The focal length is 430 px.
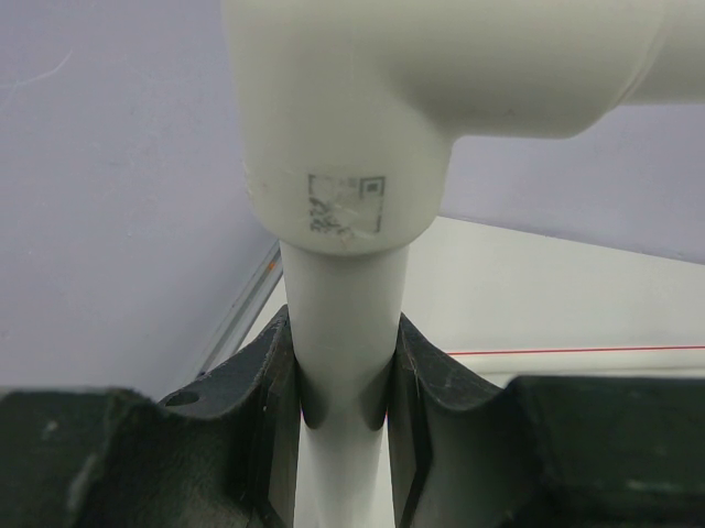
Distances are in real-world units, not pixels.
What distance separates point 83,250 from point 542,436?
1.197 feet

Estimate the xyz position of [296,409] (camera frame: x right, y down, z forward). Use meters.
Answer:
(-0.017, 0.042, 0.128)

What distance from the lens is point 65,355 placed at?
0.328 metres

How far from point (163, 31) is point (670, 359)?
1.929 ft

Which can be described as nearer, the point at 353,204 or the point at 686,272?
the point at 353,204

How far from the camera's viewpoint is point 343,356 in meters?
0.101

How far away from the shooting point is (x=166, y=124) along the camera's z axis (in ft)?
1.253

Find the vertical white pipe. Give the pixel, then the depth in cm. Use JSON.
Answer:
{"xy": [343, 320], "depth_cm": 9.2}

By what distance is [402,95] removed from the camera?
0.060m

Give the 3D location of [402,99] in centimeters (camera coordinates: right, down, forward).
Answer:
(0.7, -2.4, 6.1)

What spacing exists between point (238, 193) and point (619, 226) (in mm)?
496

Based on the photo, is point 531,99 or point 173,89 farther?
point 173,89

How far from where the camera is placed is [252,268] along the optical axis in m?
0.604

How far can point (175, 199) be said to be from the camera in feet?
1.360

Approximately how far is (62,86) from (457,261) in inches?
18.19

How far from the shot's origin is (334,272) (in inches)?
3.22

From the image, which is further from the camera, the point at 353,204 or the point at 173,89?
the point at 173,89

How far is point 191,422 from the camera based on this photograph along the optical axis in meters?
0.048
